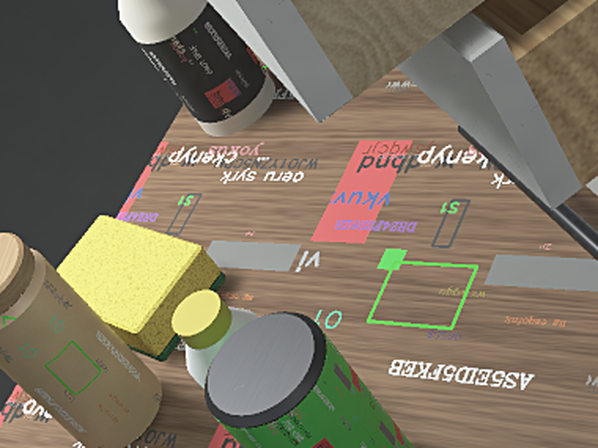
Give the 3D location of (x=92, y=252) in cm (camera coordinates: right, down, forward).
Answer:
(-14.0, 1.9, 92.5)

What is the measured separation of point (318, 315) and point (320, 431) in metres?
0.193

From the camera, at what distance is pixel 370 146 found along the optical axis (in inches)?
35.95

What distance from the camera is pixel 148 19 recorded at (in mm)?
924

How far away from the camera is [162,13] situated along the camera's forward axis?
92.1cm

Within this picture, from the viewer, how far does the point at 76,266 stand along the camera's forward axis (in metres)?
0.924

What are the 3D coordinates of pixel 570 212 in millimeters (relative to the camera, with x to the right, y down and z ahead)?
(143, -6, 719)

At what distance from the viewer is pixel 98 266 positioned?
912 millimetres

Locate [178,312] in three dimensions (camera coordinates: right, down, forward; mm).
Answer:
(-65, 48, 739)

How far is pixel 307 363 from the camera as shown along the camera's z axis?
638 millimetres

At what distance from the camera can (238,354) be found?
2.179ft

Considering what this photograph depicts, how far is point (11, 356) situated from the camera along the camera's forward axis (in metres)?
0.769

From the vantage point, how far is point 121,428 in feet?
2.699
